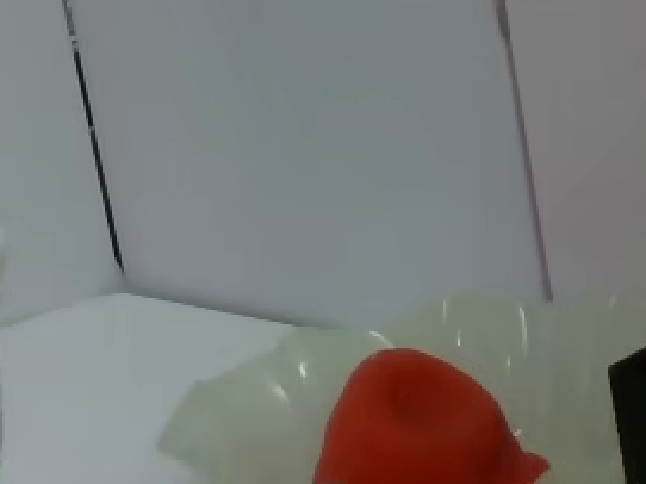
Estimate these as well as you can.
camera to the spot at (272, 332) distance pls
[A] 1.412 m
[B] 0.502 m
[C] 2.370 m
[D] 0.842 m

[D] 0.842 m

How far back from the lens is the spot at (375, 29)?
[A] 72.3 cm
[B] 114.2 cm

[A] 72.3 cm

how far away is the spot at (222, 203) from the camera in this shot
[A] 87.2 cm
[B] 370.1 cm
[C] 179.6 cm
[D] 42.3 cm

[A] 87.2 cm

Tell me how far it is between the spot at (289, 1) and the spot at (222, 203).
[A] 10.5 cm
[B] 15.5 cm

[B] 15.5 cm

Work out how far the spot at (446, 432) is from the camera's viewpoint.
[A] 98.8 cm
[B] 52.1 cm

[B] 52.1 cm

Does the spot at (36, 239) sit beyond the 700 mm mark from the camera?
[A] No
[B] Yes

[B] Yes

